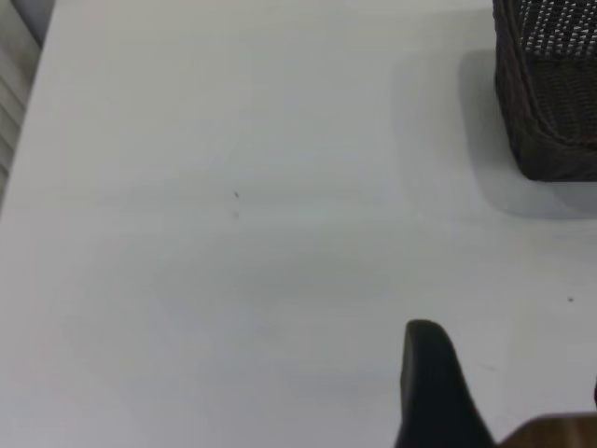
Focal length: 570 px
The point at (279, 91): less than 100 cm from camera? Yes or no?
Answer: Yes.
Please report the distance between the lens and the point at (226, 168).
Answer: The point at (226, 168) sits about 54.2 cm away.
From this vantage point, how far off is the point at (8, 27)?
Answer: It's about 74.0 cm away.
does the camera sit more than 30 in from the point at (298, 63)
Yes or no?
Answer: No.
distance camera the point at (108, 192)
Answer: It's 53.2 cm away.
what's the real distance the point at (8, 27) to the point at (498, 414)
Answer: About 72.8 cm, straight-line.
